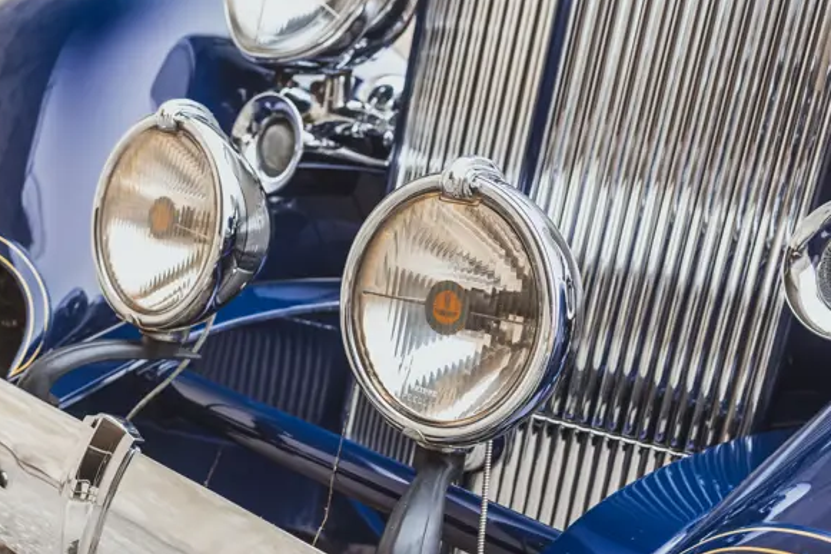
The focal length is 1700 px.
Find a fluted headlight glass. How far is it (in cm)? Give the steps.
Pixel: (456, 309)
Edge pixels: (442, 444), (474, 166)
Size in the image = sqrt((474 - 442)^2 + (444 - 166)^2) = 280 px
Actual size: about 19.4 cm
Distance from the camera = focal length * actual size / size in the image = 1700 * 19.4 / 280 = 117.8 cm
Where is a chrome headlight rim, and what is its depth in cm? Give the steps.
Pixel: (548, 295)
Edge pixels: (454, 450), (491, 163)
Size in the image = sqrt((491 - 454)^2 + (450 - 163)^2) = 289 px
Actual size: about 19.6 cm
Distance from the camera = focal length * actual size / size in the image = 1700 * 19.6 / 289 = 115.3 cm
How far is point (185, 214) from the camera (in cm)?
135.6
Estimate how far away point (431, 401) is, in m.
1.190
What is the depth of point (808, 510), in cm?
109.1
